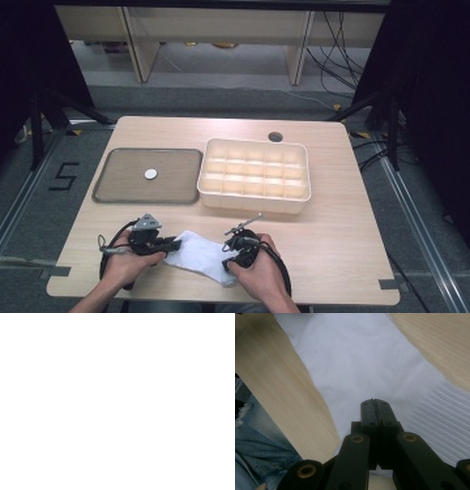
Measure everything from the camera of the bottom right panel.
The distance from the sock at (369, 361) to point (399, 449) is 84 mm.
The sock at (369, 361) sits 131 mm from the camera.
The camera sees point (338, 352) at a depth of 142 mm.
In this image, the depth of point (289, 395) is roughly 157 mm.
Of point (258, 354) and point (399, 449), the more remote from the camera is point (258, 354).
